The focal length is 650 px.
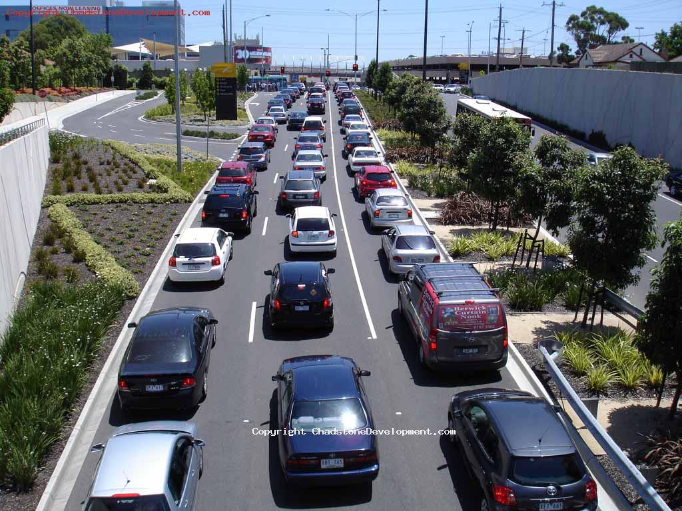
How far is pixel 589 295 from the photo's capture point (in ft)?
50.5

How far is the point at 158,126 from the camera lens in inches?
2103

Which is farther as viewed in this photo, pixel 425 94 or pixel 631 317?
pixel 425 94

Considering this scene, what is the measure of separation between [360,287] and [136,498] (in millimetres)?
11517

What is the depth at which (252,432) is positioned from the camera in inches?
434

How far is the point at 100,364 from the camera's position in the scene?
13.2 m

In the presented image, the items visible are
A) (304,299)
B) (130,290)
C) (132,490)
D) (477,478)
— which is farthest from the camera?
(130,290)

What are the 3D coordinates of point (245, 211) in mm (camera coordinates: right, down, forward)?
(-3321, -1539, 22688)

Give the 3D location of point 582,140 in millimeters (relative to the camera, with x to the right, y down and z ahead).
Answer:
(19819, -9486, 53594)

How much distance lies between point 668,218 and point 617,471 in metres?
21.1

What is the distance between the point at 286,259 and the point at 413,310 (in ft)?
24.1

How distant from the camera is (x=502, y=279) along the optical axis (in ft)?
59.6

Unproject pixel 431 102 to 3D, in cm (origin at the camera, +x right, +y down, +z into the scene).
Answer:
(509, -860, 3656)

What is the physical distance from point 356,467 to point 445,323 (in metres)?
4.17

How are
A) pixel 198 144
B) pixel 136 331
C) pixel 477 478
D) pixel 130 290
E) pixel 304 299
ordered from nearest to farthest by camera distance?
pixel 477 478, pixel 136 331, pixel 304 299, pixel 130 290, pixel 198 144

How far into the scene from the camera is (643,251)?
16.3 m

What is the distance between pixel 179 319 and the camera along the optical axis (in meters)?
12.4

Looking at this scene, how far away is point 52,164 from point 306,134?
14618 mm

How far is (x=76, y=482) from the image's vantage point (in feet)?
31.8

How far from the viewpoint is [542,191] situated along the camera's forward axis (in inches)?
726

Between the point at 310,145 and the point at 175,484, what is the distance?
99.6 feet

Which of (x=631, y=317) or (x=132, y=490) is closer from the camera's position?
(x=132, y=490)
